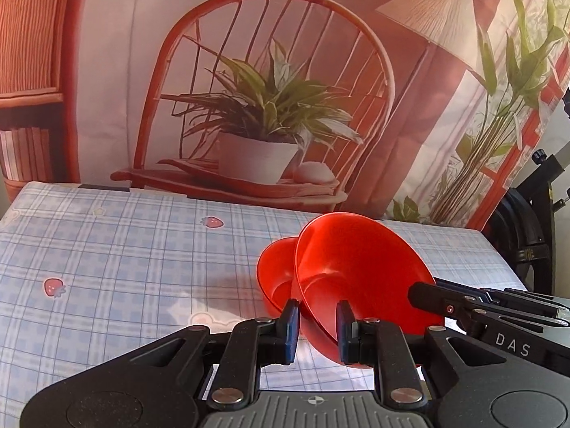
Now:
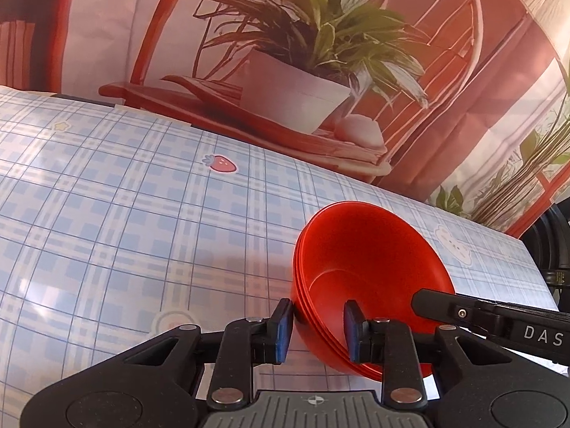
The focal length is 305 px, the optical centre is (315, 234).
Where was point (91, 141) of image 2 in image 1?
[124, 219]
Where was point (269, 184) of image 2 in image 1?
[247, 230]
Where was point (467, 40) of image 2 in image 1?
[381, 82]
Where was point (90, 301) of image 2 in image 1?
[150, 314]
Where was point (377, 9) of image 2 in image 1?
[303, 81]
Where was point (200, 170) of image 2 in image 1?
[200, 229]
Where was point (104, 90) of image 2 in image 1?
[114, 176]
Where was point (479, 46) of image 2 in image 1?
[392, 83]
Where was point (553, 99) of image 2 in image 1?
[476, 103]
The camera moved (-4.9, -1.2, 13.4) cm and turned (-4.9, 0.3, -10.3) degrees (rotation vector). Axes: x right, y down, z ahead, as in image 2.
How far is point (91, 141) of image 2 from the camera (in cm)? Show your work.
Same point in image 1: (124, 219)
Lens distortion: too large to triangulate
Depth by eye: about 20.0 cm
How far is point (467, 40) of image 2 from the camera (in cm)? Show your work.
Same point in image 1: (381, 82)
Lens distortion: too large to triangulate
Depth by eye: about 31.5 cm
